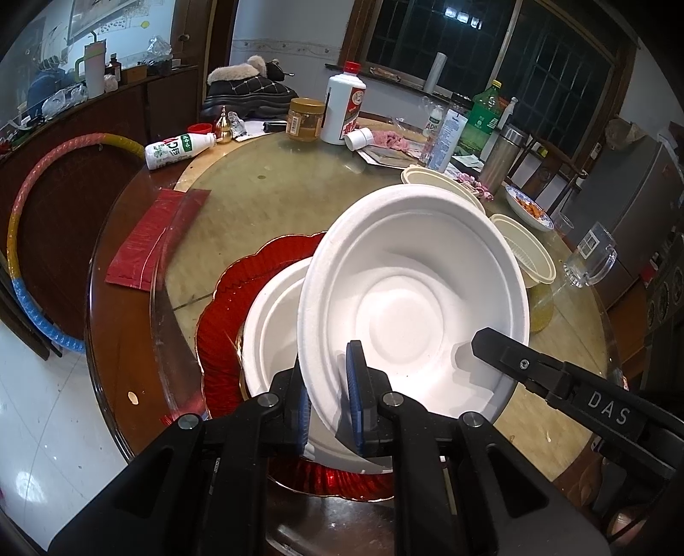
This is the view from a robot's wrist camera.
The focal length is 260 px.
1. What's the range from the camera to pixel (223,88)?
46.2 cm.
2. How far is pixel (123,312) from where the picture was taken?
21.5 cm.
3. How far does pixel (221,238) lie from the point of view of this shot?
30.5 cm.
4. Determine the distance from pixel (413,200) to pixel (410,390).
10.4 cm.
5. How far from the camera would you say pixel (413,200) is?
11.2 cm.
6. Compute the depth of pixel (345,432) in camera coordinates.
8.5 cm.
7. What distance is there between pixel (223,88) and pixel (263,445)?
67.9 cm.
